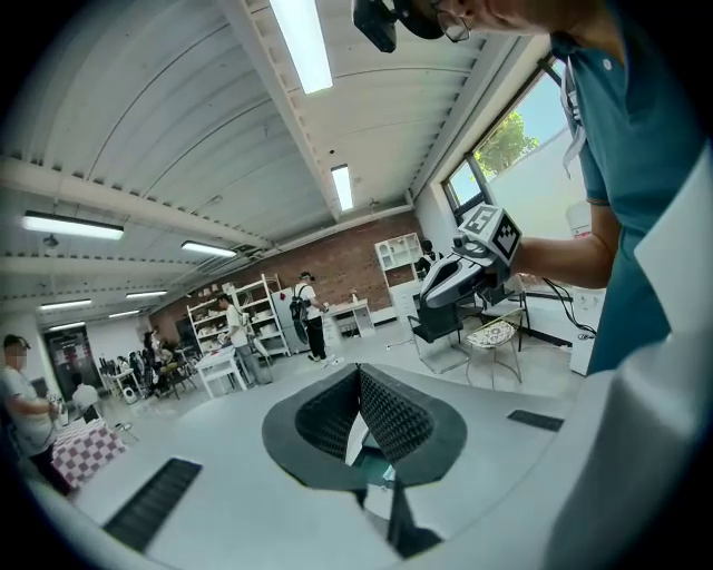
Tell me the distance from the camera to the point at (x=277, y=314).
5.31 m.
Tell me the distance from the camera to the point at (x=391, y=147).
3.07 m.
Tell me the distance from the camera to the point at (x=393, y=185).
4.88 m.
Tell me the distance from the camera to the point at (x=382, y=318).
6.22 m.
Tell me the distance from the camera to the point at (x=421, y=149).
3.32 m.
